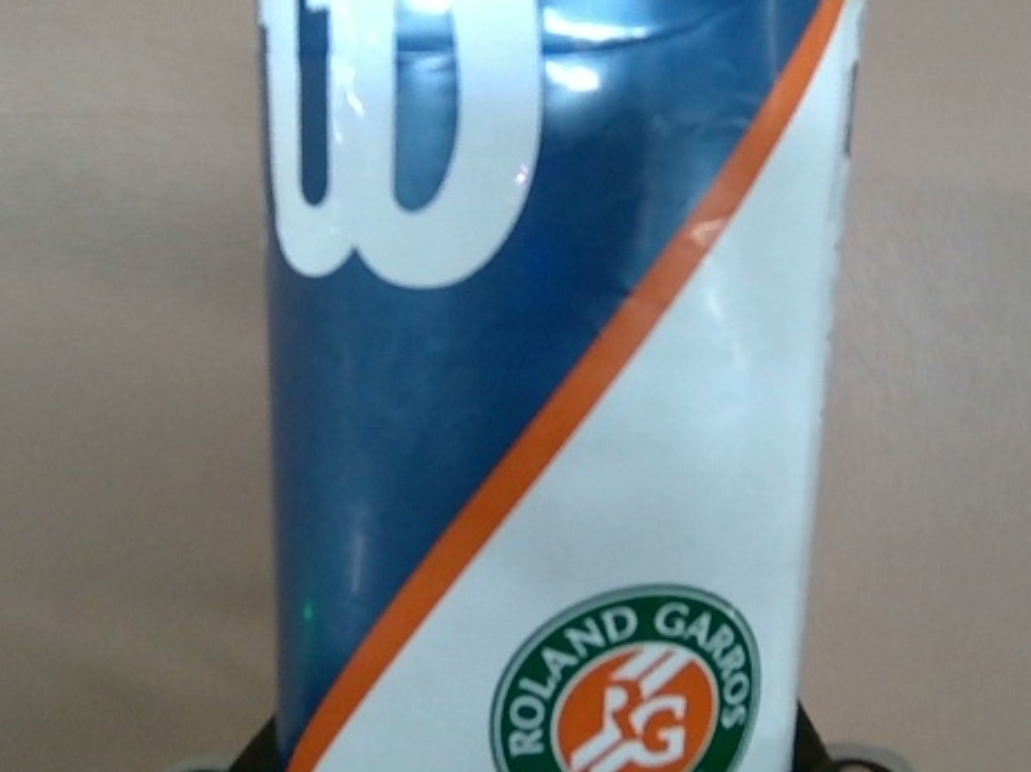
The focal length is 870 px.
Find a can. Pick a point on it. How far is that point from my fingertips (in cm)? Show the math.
Where the fingertips would meet: pixel (547, 685), depth ≈ 16.4 cm
Can: pixel (557, 278), depth ≈ 7.9 cm
Forward = object depth − fingertip depth = 7.9 − 16.4 = -8.5 cm
Right of the fingertips ≈ 0.7 cm
Down from the fingertips ≈ -6.8 cm
Straight-line distance = √(forward² + right² + down²) = √((-8.5)² + 0.7² + (-6.8)²) = 10.9 cm
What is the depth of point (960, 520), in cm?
27.1
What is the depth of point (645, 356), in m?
0.082
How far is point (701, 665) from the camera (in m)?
0.091
